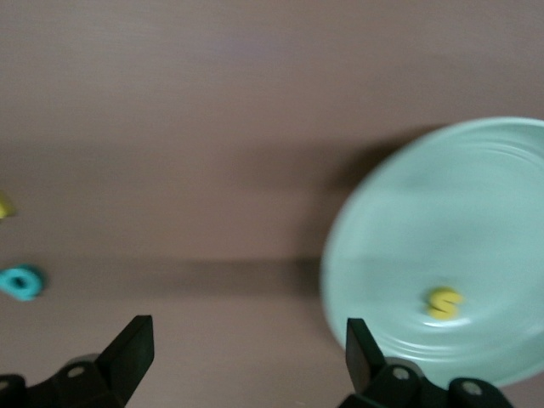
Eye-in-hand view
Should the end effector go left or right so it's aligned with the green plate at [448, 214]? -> right
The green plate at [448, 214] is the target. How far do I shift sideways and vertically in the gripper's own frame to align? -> 0.129 meters to the right, 0.047 meters up
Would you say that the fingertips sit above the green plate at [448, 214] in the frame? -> no
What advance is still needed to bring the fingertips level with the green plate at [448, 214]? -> about 0.061 meters
